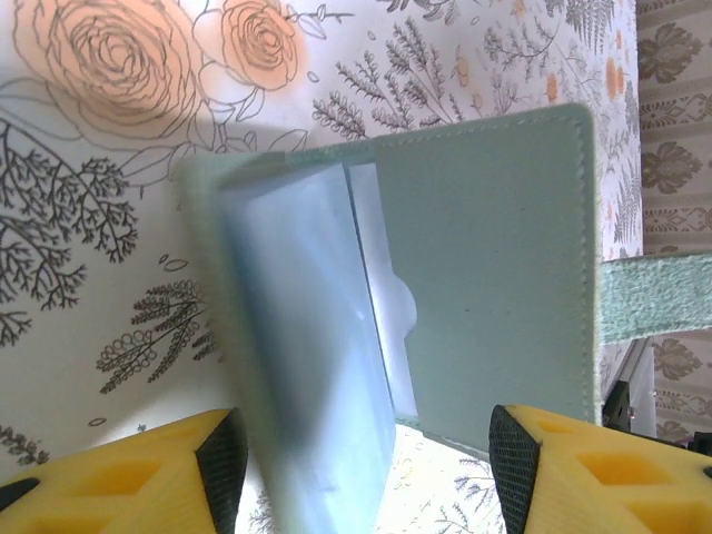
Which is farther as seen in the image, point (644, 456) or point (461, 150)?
point (461, 150)

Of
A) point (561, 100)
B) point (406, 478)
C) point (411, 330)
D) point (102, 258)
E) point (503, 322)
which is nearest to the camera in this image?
point (102, 258)

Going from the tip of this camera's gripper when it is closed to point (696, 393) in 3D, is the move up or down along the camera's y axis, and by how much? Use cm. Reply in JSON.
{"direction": "down", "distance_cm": 14.7}

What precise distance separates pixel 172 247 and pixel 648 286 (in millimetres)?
144

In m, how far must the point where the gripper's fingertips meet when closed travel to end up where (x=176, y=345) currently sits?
0.053

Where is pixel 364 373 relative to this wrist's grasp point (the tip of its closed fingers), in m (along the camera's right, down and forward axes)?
(0.000, 0.004, 0.063)

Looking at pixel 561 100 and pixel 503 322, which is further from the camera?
pixel 561 100

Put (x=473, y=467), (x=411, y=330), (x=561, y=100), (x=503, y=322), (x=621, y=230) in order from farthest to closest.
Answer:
(x=621, y=230) > (x=561, y=100) > (x=473, y=467) > (x=411, y=330) > (x=503, y=322)

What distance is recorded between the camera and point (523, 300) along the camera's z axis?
113 mm

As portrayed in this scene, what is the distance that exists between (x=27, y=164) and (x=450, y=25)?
0.607 ft

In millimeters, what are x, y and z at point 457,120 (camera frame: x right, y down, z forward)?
(47, -71, 209)

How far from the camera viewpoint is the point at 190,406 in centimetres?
11.3

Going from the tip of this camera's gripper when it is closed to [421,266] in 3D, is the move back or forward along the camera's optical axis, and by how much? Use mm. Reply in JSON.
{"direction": "forward", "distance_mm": 39}

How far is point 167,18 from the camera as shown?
0.347 feet

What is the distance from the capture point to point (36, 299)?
88 mm

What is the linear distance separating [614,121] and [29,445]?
516mm

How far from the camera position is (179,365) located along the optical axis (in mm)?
110

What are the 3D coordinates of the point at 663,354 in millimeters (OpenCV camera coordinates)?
(450, 128, 635)

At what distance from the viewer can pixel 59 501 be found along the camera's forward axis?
0.058m

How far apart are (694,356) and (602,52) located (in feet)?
1.516

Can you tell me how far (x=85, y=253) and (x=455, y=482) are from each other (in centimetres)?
19.8

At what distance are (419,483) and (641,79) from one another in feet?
1.975

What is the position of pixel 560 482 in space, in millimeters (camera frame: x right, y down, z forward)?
(29, 31, 62)

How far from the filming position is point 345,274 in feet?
0.479

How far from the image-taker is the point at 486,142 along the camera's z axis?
103 mm

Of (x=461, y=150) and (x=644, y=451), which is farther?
(x=461, y=150)

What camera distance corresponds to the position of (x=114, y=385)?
99 mm
